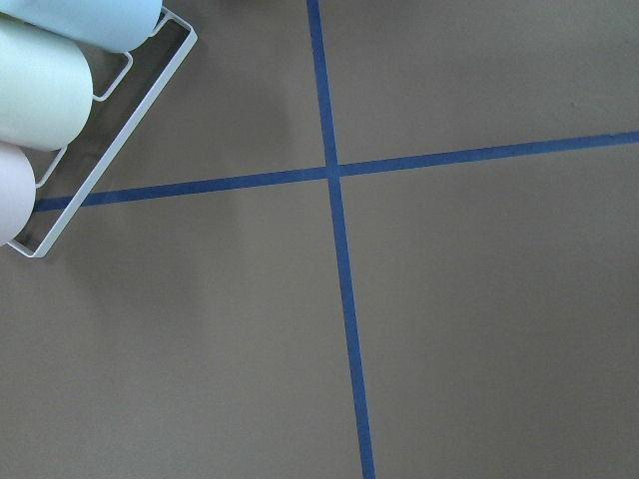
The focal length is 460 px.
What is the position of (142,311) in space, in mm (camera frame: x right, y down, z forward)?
(-144, 56, 376)

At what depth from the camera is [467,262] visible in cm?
38.0

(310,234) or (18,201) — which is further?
(310,234)

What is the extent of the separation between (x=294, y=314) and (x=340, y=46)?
0.225 m

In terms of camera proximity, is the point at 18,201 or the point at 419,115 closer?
the point at 18,201

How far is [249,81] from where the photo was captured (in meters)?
0.384

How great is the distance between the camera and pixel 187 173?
38.0cm

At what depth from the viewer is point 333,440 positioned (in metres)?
0.374

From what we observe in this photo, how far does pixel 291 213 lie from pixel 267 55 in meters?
0.133

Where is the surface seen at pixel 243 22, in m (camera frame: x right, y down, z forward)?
(-0.064, -0.183, 0.386)

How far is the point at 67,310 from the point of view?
14.77 inches

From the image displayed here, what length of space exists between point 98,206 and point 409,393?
0.295m

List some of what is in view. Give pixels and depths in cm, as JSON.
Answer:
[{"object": "cup rack", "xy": [120, 143], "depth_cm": 37.8}]

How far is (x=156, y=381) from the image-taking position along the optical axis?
1.227ft

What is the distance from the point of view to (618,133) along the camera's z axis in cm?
38.6

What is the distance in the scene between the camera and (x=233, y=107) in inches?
15.07

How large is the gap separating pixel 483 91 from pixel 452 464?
0.306 metres
